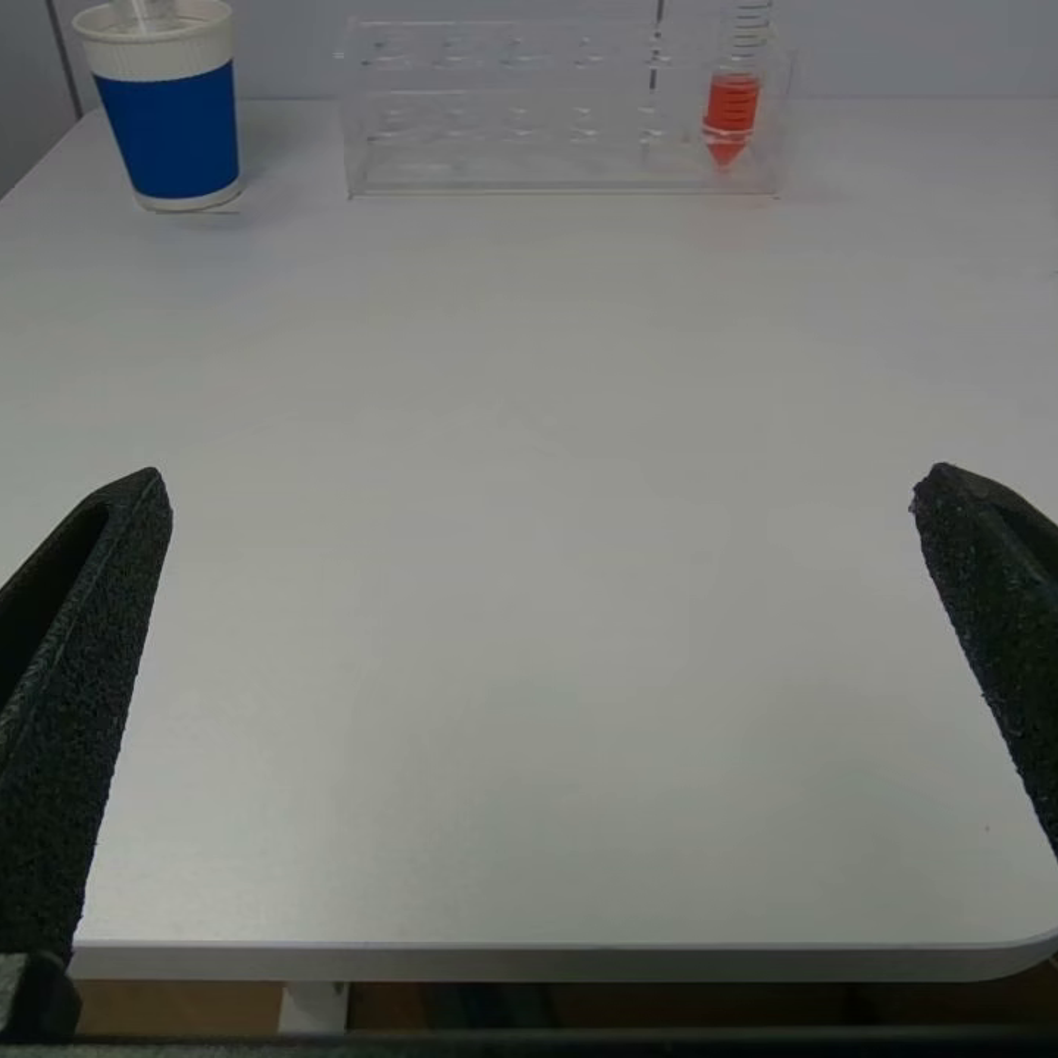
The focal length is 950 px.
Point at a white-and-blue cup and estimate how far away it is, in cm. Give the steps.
Pixel: (162, 56)
Opposite edges: (106, 109), (234, 102)
Apparent size = √((234 − 106)² + (109 − 102)²) = 128 px
Actual size ≈ 6.4 cm
Distance = focal length × actual size ÷ apparent size = 950 × 6.4 ÷ 128 = 47.5 cm
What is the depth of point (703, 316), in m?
0.42
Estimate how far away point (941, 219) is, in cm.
50.2
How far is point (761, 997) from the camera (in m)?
0.22
